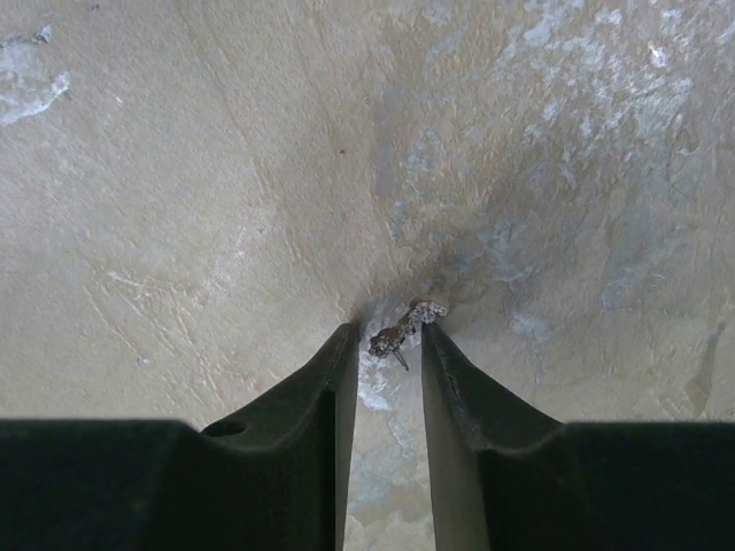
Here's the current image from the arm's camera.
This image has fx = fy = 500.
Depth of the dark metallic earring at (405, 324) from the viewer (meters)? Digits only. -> 0.150
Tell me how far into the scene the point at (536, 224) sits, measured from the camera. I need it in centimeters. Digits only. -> 13.3
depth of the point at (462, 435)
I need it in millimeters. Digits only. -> 69
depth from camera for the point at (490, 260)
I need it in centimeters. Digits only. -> 13.8
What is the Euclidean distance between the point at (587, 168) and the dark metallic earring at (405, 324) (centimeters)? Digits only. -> 6.6
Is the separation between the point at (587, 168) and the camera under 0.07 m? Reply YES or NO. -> NO
